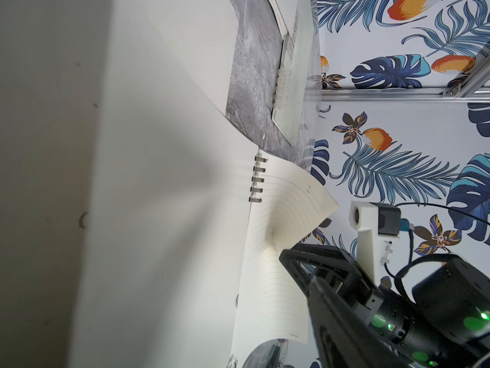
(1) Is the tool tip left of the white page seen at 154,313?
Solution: No
